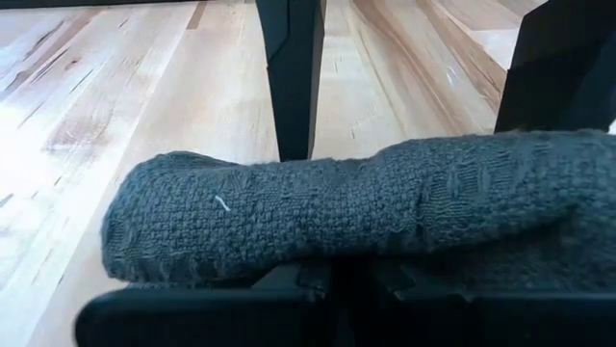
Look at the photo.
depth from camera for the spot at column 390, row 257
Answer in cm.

7 cm.

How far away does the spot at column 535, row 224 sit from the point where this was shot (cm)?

6 cm.

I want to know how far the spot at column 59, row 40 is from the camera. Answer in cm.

24 cm.

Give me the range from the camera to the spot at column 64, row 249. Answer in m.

0.11 m.

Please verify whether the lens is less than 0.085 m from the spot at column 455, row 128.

No.

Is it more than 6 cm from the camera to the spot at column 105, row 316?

No.

